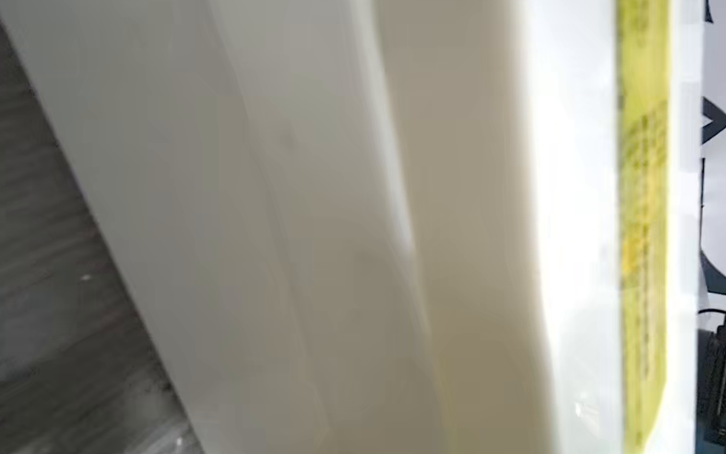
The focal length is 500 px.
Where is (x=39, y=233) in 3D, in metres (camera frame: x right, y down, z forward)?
(-0.056, 0.002, 0.099)

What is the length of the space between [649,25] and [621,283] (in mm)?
34

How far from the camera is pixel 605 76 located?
2.27 inches

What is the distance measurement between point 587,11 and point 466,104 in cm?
1.9

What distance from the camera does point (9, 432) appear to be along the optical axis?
98 mm

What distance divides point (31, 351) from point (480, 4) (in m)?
0.097

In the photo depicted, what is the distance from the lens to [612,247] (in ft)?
0.212

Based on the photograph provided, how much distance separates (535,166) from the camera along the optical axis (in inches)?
1.93

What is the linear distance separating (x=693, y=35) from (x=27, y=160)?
0.383ft

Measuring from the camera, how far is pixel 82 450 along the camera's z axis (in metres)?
0.107

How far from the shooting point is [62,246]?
102 millimetres

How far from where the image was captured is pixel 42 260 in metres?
0.100

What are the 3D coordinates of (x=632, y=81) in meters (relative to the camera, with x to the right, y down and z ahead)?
(0.036, -0.018, 0.063)

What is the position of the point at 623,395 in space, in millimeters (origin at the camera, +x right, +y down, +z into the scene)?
(42, 25, 72)

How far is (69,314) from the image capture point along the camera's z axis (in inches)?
4.07

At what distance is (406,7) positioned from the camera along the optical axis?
0.157 ft

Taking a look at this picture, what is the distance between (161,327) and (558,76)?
0.091m
